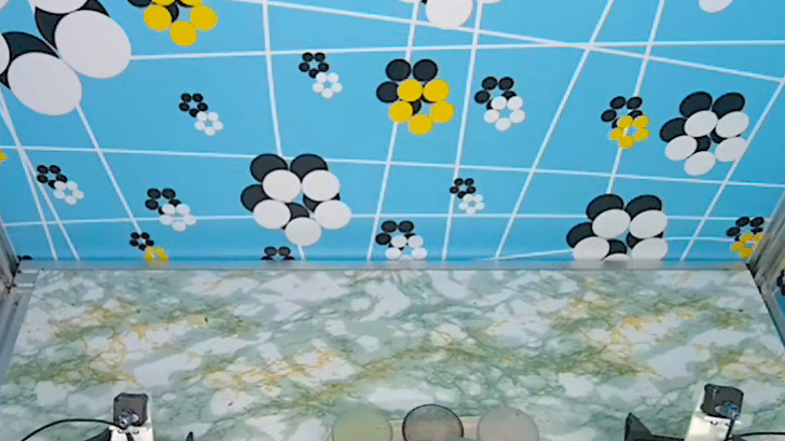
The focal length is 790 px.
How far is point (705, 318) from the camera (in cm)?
116.7
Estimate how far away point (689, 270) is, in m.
1.24
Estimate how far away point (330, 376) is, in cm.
109.9
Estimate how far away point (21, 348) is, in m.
1.13
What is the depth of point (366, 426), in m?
0.96
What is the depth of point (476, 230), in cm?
122.2
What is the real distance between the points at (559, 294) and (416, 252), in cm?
23.2
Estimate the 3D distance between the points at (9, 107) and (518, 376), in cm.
77.8
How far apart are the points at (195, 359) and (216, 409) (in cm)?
8.9
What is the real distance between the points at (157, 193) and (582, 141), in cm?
61.5
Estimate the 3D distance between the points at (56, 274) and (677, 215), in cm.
96.0
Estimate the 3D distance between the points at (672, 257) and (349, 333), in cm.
53.8
